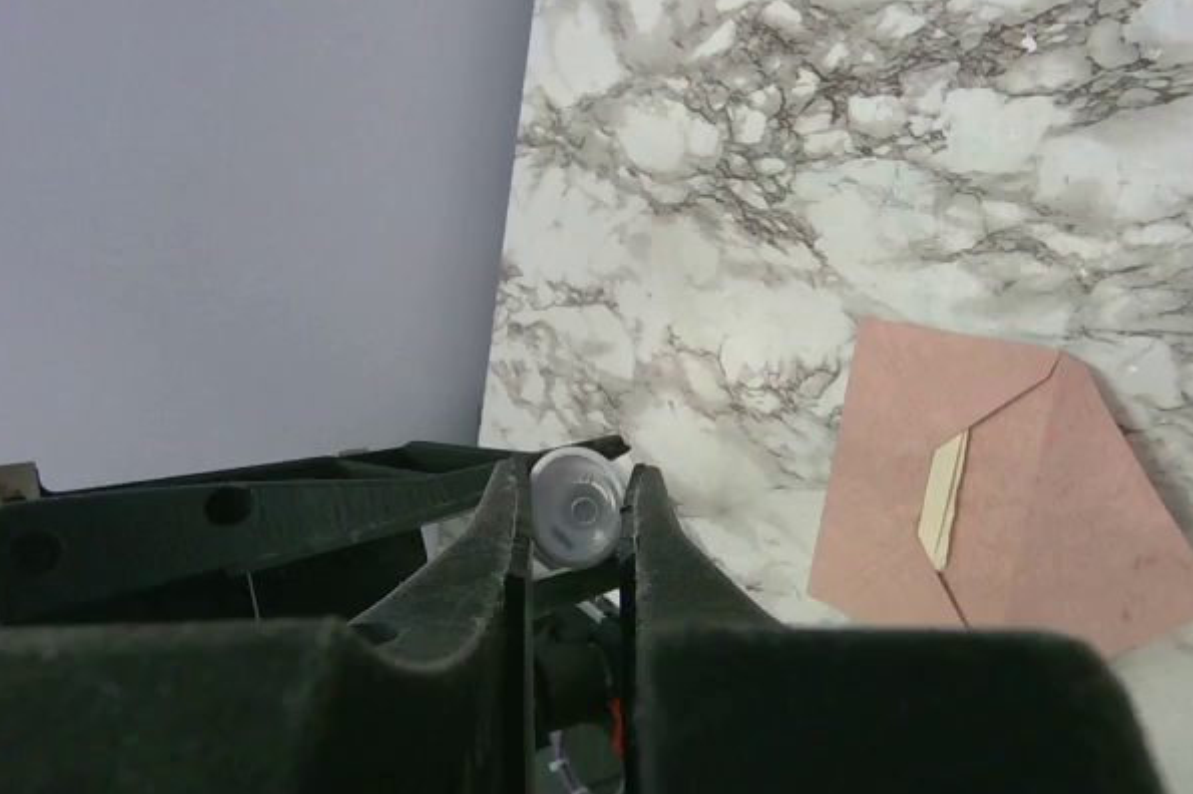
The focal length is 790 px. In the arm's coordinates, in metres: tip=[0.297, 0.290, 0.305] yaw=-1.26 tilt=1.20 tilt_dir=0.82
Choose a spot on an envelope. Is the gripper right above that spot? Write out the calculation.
Envelope: pixel (1067, 546)
Going straight down, the gripper lands at: (1139, 457)
Error right in the image ≈ -0.033 m
Error up in the image ≈ -0.038 m
Image right, in the arm's axes = (cos(yaw), sin(yaw)) = (cos(-1.26), sin(-1.26)) = (0.306, -0.952)
Image up, in the arm's axes = (-sin(yaw), cos(yaw)) = (0.952, 0.306)
Move = error right · image right + error up · image up = -0.033 · (0.306, -0.952) + (-0.038) · (0.952, 0.306) = (-0.046, 0.020) m
Goal = tip + move = (0.297, 0.290) + (-0.046, 0.020) = (0.251, 0.310) m
Length of the move = √((-0.046)² + 0.020²) = 0.050 m
Lined up (within 0.02 m)? 0.050 ≥ 0.02, so no
